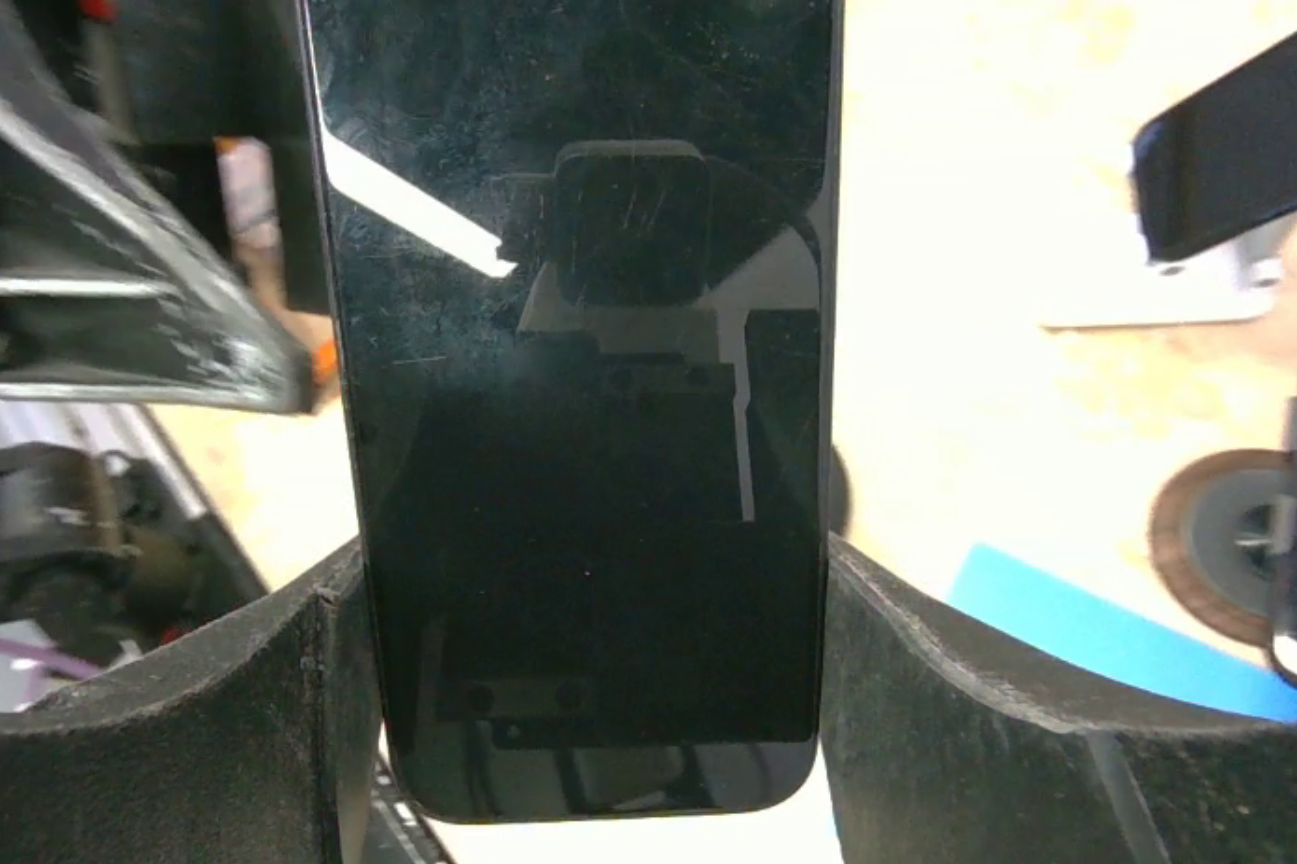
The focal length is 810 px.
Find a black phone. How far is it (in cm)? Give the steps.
Location: (581, 148)
Edges: (346, 410), (827, 410)
Size in pixels = 827 - 346 = 481 px
Physical size ~ 7.0 cm
Depth = focal length * physical size / size in pixels = 810 * 7.0 / 481 = 11.8 cm
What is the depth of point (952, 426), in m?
0.429
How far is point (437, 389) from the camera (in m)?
0.117
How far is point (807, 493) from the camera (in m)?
0.123
